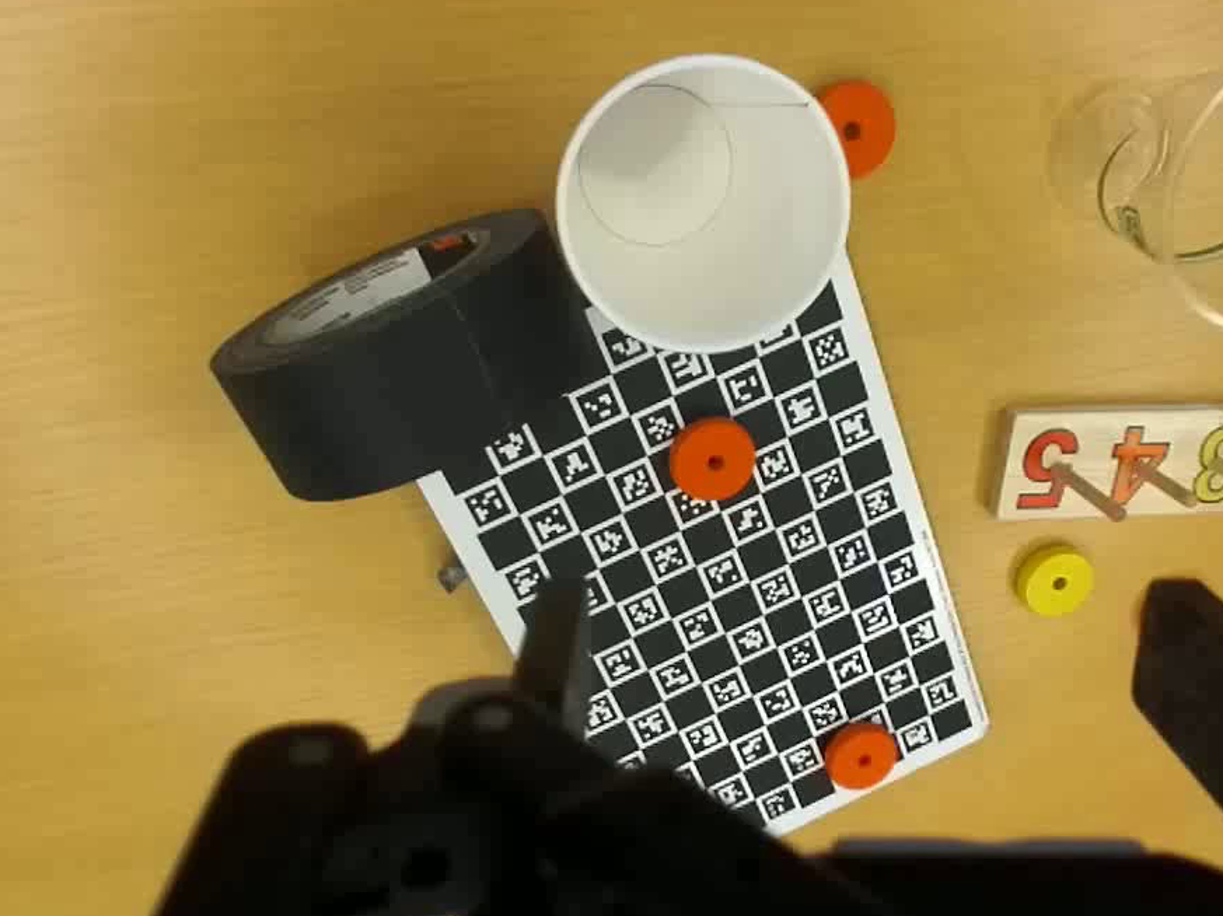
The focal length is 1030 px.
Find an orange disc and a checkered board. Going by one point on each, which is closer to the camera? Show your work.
Orange disc: pixel (859, 111), depth: about 39.7 cm
Checkered board: pixel (772, 611), depth: about 48.3 cm
Compare the depths: 39.7 < 48.3
Answer: orange disc
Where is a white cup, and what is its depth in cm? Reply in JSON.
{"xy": [703, 177], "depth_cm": 40.1}
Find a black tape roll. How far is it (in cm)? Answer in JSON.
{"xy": [405, 363], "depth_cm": 30.1}
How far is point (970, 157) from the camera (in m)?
0.421
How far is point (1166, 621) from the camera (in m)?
0.150
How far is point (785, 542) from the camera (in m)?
0.471
